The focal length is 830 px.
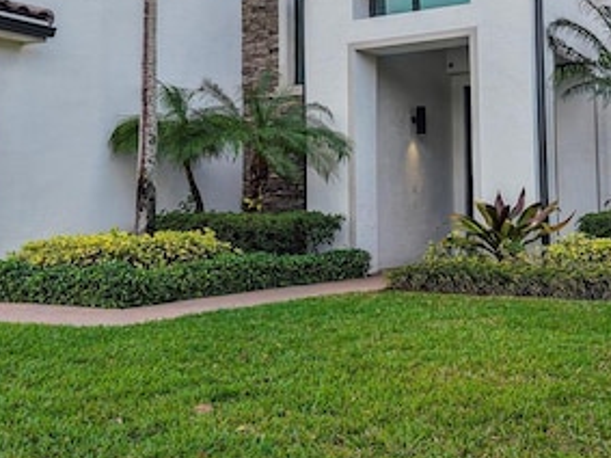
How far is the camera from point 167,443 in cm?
417

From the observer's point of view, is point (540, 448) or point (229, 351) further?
point (229, 351)

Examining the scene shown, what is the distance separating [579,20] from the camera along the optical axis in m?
12.3

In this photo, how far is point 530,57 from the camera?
428 inches

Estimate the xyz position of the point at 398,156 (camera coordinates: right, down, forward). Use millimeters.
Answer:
(1543, -1218, 13639)

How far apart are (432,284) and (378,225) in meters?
3.53

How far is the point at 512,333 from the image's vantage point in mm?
6457

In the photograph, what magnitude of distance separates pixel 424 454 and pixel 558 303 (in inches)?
184

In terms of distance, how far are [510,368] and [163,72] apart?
1008cm

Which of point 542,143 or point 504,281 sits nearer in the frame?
point 504,281

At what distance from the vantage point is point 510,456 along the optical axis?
155 inches

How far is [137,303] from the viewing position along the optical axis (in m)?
9.05

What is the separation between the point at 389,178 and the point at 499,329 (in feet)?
22.8

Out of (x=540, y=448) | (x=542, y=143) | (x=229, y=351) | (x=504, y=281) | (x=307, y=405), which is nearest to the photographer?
(x=540, y=448)

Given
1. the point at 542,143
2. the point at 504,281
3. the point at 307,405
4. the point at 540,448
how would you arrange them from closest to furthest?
the point at 540,448 < the point at 307,405 < the point at 504,281 < the point at 542,143

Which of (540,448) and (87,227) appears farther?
(87,227)

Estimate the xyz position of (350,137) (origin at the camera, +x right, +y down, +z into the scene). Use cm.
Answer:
(69, -141, 1246)

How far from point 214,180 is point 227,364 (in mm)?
9361

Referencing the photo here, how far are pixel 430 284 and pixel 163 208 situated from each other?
5.90 m

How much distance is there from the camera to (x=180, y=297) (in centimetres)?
944

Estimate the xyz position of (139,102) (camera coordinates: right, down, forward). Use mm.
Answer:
(-2723, -2087, 13464)

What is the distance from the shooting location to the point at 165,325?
7321 mm

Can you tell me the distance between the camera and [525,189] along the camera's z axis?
11.0 m
